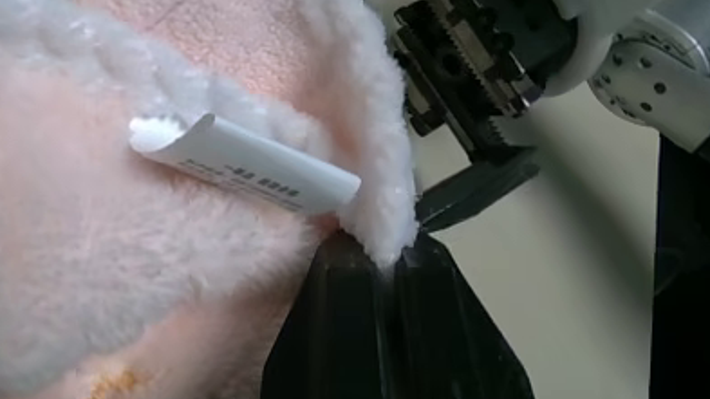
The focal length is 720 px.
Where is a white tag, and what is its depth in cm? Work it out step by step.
Pixel: (244, 159)
Endpoints: (136, 117), (346, 205)
Span in pixels = sqrt((346 - 136)^2 + (205 - 117)^2) = 228 px
True span: about 5.1 cm
Distance from the camera = focal length * true span / span in pixels = 720 * 5.1 / 228 = 16.1 cm
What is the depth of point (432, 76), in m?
0.261
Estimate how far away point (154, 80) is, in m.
0.160
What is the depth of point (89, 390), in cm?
15.3
